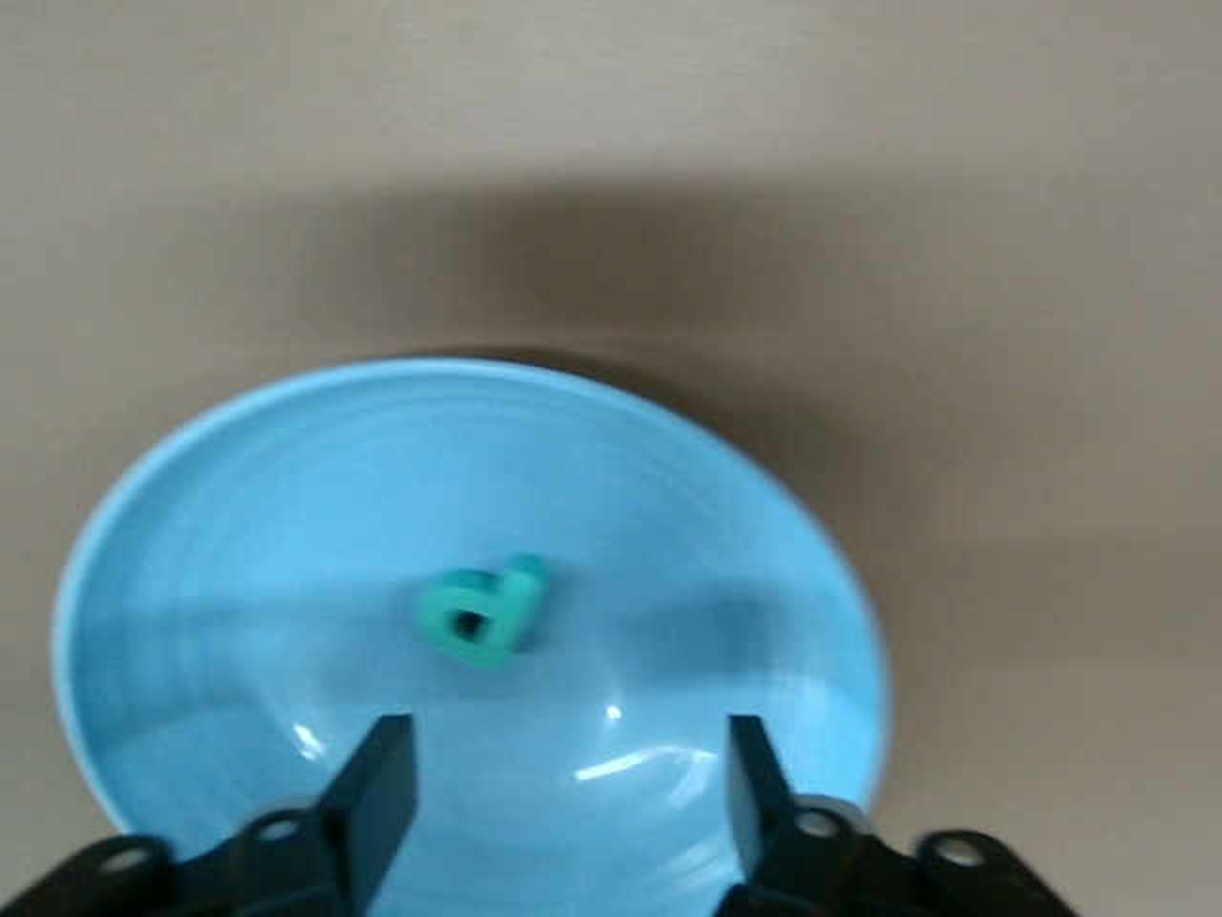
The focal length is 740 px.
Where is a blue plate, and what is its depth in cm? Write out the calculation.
Location: (212, 516)
Endpoints: (54, 638), (881, 638)
Span in the image = 881 - 54 = 827 px
True span ≈ 18.5 cm
Depth = focal length · true span / span in the image = 740 · 18.5 / 827 = 16.6 cm
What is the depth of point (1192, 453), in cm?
17.5
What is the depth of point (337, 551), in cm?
17.8
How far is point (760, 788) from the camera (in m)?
0.125
